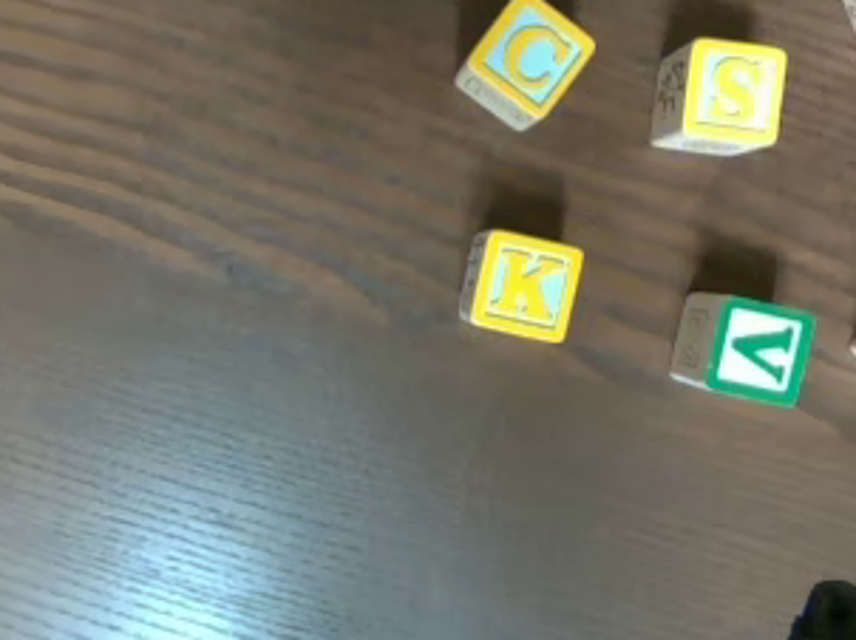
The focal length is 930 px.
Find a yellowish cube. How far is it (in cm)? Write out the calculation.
Position in the image: (522, 281)
Opposite edges: (466, 271), (573, 298)
Size in the image = √((573 − 466)² + (298 − 271)²) = 110 px
Real size ≈ 3.4 cm
Distance = focal length × real size / size in the image = 930 × 3.4 / 110 = 28.7 cm
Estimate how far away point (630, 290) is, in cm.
31.6
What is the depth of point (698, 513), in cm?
32.0
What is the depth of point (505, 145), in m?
0.314
